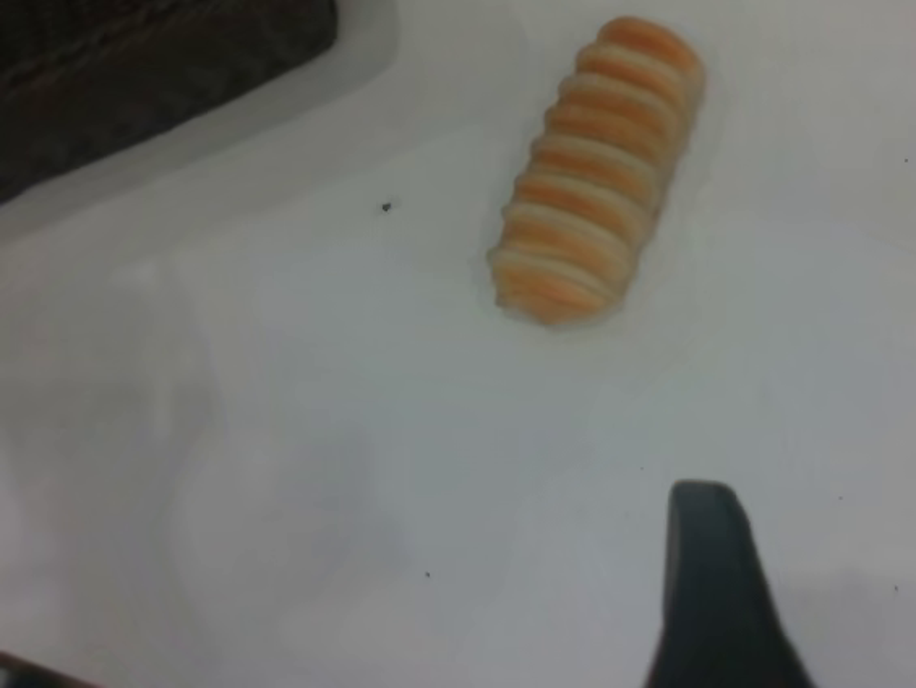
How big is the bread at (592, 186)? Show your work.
True size ≈ 14.3 cm
Endpoints: (536, 318), (660, 27)
Size in pixels = √((660 - 536)² + (318 - 27)²) = 316 px
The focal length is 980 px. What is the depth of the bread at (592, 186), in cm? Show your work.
Depth = focal length × true size / size in pixels = 980 × 14.3 / 316 = 44.3 cm
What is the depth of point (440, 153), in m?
0.488
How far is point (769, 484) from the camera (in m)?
0.418
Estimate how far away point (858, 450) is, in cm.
41.7
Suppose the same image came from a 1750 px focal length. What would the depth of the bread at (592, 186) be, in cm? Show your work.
Depth = focal length × true size / size in pixels = 1750 × 14.3 / 316 = 79.2 cm
